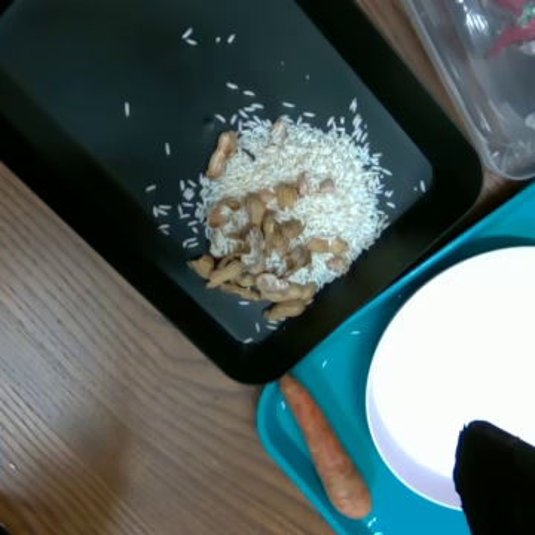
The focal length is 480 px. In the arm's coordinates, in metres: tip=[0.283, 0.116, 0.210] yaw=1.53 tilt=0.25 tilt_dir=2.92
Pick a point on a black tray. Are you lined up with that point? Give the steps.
Black tray: pixel (33, 66)
Going straight down, the gripper lands at: (210, 253)
Gap right in the image ≈ -0.102 m
Gap up in the image ≈ 0.108 m
Image right, in the arm's axes = (cos(yaw), sin(yaw)) = (cos(1.53), sin(1.53)) = (0.041, 0.999)
Image up, in the arm's axes = (-sin(yaw), cos(yaw)) = (-0.999, 0.041)
Move = gap right · image right + gap up · image up = -0.102 · (0.041, 0.999) + 0.108 · (-0.999, 0.041) = (-0.112, -0.097) m
Goal = tip + move = (0.283, 0.116) + (-0.112, -0.097) = (0.171, 0.019) m
Length of the move = √((-0.112)² + (-0.097)²) = 0.148 m
Lined up (within 0.02 m)? 0.148 ≥ 0.02, so no
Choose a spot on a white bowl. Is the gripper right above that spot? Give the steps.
White bowl: pixel (514, 348)
Going straight down, the gripper lands at: (210, 253)
Gap right in the image ≈ 0.205 m
Gap up in the image ≈ -0.064 m
Image right, in the arm's axes = (cos(yaw), sin(yaw)) = (cos(1.53), sin(1.53)) = (0.041, 0.999)
Image up, in the arm's axes = (-sin(yaw), cos(yaw)) = (-0.999, 0.041)
Move = gap right · image right + gap up · image up = 0.205 · (0.041, 0.999) + (-0.064) · (-0.999, 0.041) = (0.072, 0.202) m
Goal = tip + move = (0.283, 0.116) + (0.072, 0.202) = (0.355, 0.318) m
Length of the move = √(0.072² + 0.202²) = 0.214 m
Lined up (within 0.02 m)? 0.214 ≥ 0.02, so no
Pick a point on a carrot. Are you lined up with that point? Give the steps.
Carrot: pixel (347, 489)
Going straight down, the gripper lands at: (210, 253)
Gap right in the image ≈ 0.090 m
Gap up in the image ≈ -0.153 m
Image right, in the arm's axes = (cos(yaw), sin(yaw)) = (cos(1.53), sin(1.53)) = (0.041, 0.999)
Image up, in the arm's axes = (-sin(yaw), cos(yaw)) = (-0.999, 0.041)
Move = gap right · image right + gap up · image up = 0.090 · (0.041, 0.999) + (-0.153) · (-0.999, 0.041) = (0.157, 0.084) m
Goal = tip + move = (0.283, 0.116) + (0.157, 0.084) = (0.440, 0.200) m
Length of the move = √(0.157² + 0.084²) = 0.178 m
Lined up (within 0.02 m)? 0.178 ≥ 0.02, so no
